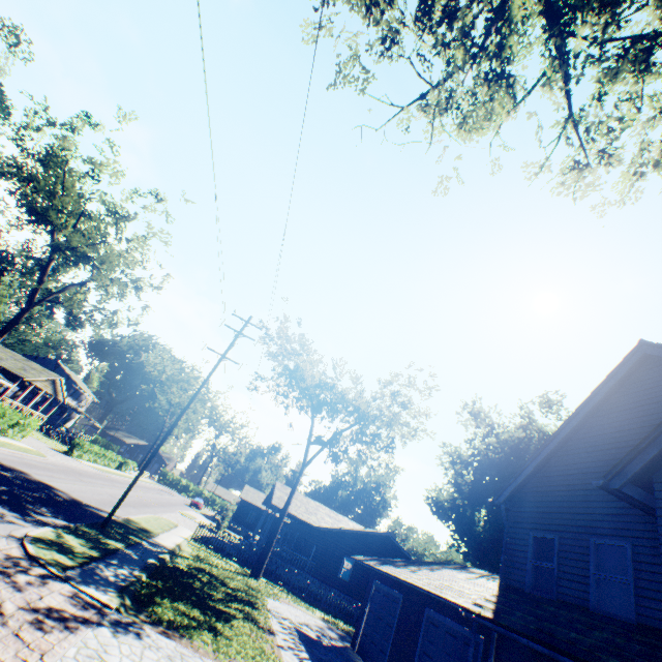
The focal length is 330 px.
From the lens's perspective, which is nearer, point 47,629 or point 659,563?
point 47,629

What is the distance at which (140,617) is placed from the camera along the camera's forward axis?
8.22 metres

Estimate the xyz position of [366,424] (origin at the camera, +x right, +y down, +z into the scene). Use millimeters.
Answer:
(2561, 6717, 23750)

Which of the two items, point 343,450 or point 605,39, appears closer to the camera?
point 605,39

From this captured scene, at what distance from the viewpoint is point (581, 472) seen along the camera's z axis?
9.75 meters

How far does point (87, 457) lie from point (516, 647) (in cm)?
4420

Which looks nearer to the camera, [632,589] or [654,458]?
[654,458]

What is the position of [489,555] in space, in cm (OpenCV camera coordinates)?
(1632, 2313, 3403)

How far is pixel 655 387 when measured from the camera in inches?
355

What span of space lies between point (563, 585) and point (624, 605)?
491 cm

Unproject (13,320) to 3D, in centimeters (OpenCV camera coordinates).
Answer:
(-2450, -84, 2558)

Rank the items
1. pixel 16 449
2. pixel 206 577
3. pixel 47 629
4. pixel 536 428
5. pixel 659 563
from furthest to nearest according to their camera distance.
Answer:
pixel 536 428
pixel 16 449
pixel 206 577
pixel 659 563
pixel 47 629

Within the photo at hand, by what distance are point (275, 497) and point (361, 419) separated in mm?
11923

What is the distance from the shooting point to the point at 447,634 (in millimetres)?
11422

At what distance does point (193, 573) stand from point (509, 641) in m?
12.4

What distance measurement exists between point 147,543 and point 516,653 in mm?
14940

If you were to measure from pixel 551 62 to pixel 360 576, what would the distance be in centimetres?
3427

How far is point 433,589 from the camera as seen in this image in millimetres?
11508

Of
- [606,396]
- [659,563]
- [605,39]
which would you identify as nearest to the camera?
[605,39]

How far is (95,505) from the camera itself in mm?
18188

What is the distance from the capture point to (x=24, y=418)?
2536 centimetres

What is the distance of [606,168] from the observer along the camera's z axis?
10.3 meters

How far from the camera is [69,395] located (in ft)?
195
